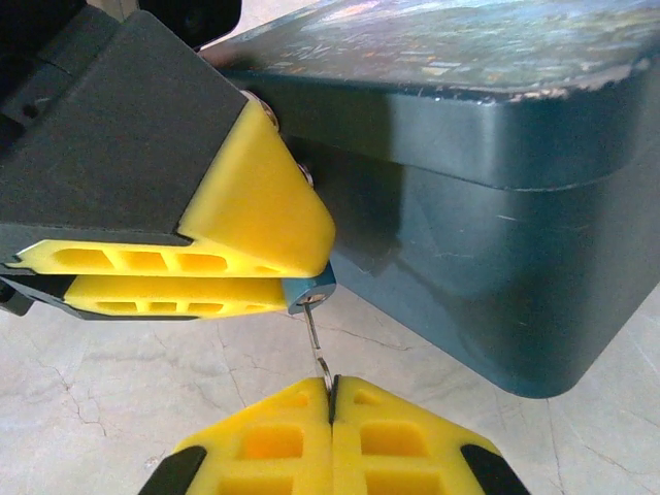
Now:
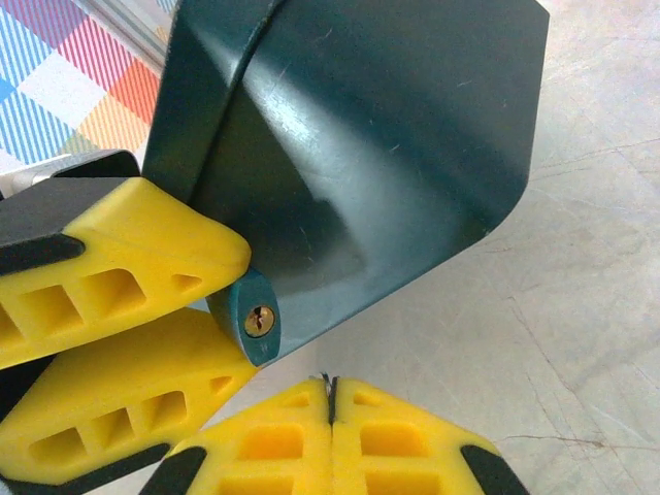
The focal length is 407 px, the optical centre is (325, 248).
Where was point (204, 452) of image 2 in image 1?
on the gripper
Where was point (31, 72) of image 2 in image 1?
out of view
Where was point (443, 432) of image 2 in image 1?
on the gripper
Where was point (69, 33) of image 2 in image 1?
out of view
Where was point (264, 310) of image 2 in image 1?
moved
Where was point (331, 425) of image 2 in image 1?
on the gripper
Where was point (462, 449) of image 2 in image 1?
on the gripper
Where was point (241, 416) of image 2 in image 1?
on the gripper
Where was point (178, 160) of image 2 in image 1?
moved
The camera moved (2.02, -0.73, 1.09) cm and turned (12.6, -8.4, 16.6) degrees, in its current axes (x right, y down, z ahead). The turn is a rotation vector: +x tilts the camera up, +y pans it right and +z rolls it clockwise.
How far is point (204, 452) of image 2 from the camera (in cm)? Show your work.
Match in image 1: it moves with the camera, so can't triangulate
Estimated depth ≈ 6.3 cm
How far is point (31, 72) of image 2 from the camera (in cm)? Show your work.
Match in image 1: out of view, so can't triangulate
Estimated depth ≈ 60.1 cm
